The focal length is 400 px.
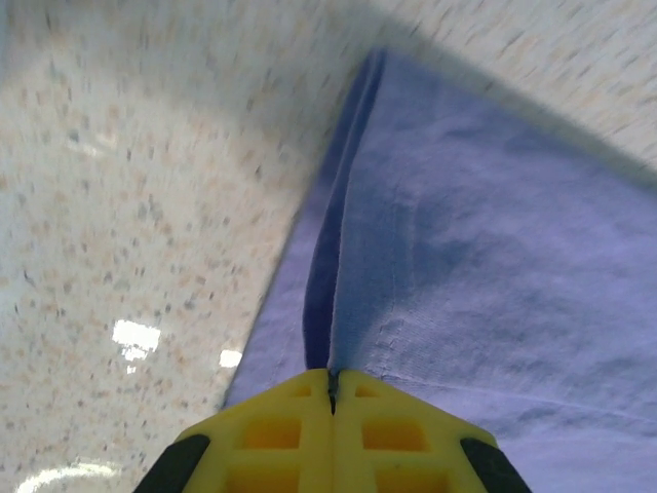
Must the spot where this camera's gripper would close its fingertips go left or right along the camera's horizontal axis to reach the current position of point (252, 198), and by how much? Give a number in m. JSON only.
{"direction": "left", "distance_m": 0.029}

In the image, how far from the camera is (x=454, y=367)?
0.174m

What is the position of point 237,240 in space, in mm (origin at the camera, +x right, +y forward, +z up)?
(-34, 148, 2)

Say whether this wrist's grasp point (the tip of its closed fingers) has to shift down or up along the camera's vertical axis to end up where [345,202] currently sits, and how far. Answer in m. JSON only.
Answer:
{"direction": "up", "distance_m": 0.050}

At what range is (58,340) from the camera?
0.493 feet

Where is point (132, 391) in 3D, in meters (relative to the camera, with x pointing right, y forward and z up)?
(-0.080, 0.162, -0.060)

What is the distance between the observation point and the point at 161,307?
15.2 centimetres

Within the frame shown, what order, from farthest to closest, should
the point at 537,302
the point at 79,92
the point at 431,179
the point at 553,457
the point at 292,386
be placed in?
the point at 553,457
the point at 537,302
the point at 431,179
the point at 79,92
the point at 292,386

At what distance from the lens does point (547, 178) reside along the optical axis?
0.157 meters

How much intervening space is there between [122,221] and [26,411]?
0.298ft

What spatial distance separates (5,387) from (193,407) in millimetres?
71

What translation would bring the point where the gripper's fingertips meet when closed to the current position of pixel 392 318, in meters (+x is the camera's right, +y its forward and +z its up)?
(0.024, 0.068, 0.005)

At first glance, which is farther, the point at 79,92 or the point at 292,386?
the point at 79,92

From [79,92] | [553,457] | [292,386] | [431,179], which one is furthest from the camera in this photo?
[553,457]

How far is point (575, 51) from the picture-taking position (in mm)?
144

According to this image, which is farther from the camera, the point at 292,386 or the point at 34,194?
the point at 34,194

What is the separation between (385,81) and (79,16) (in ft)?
0.315

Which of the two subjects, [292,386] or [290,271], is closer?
[292,386]

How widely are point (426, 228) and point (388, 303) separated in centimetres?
3.3

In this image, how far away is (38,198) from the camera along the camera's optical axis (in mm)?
133

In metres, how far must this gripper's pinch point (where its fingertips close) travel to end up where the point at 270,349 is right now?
0.076

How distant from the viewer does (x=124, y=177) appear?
13.5 cm

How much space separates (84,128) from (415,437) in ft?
0.433

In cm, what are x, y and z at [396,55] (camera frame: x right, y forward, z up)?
(2.3, 13.5, 6.4)

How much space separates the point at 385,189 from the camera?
146 mm

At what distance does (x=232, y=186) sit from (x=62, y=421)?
121mm

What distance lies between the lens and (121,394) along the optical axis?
0.162 m
